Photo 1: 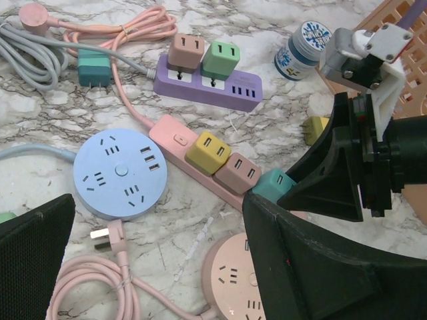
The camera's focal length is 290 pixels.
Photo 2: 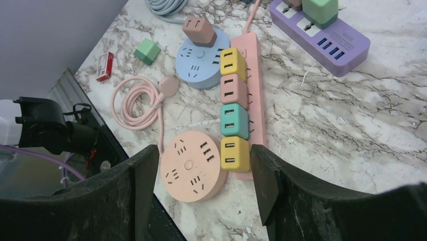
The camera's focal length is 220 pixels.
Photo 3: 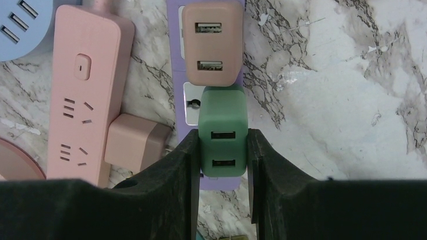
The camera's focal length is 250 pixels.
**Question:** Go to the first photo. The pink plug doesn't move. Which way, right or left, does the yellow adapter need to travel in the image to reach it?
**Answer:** left

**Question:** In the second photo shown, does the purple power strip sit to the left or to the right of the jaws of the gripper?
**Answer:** right

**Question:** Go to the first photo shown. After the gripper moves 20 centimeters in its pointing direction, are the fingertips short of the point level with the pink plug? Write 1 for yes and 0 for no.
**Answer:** 1

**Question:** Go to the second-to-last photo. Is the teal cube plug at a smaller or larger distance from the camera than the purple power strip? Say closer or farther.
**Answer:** farther

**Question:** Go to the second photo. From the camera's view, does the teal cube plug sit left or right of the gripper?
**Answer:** left

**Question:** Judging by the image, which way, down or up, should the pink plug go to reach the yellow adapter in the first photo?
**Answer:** down

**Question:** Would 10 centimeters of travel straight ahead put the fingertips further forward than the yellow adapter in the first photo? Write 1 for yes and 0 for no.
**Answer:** 0

